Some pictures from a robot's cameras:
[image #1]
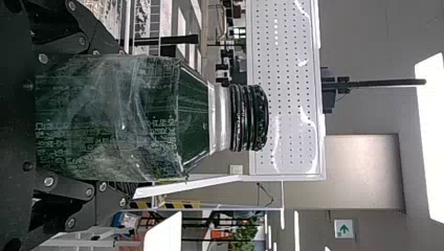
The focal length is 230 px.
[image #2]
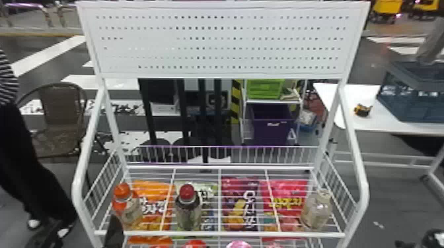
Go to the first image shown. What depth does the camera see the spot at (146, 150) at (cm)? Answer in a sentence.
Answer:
I'd say 8.9 cm.
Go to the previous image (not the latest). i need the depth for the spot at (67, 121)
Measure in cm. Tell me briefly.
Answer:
Around 8.8 cm.
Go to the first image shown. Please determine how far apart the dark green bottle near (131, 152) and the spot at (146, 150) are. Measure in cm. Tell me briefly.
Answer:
Roughly 0.6 cm.
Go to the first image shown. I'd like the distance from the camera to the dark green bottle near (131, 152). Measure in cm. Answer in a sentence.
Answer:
The dark green bottle near (131, 152) sits about 8.9 cm away.
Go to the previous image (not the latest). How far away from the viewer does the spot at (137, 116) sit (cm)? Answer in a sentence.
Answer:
The depth is 8.7 cm.
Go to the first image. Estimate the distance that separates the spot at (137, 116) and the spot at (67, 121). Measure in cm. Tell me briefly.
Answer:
Close to 2.8 cm.
